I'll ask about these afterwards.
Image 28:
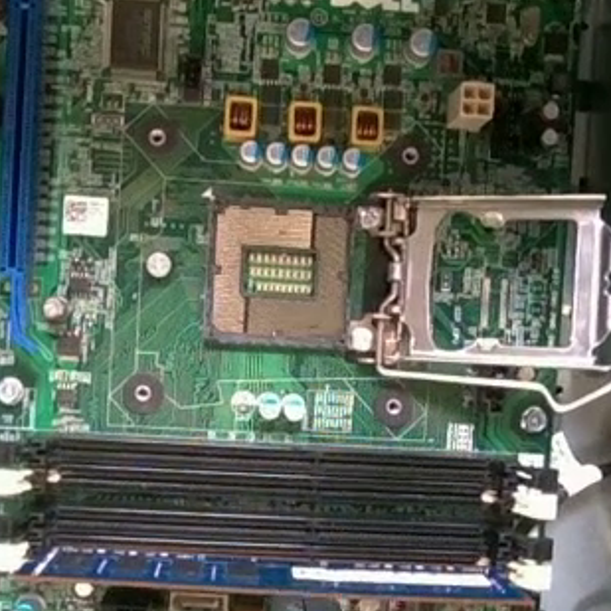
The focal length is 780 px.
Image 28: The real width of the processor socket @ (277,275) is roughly 0.040 m.
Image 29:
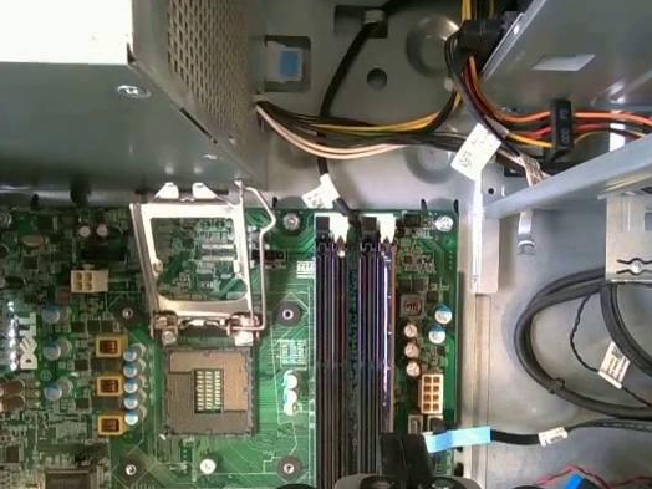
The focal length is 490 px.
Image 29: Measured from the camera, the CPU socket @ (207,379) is 0.231 m away.
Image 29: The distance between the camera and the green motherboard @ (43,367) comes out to 0.228 m.
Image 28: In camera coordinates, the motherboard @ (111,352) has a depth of 0.230 m.
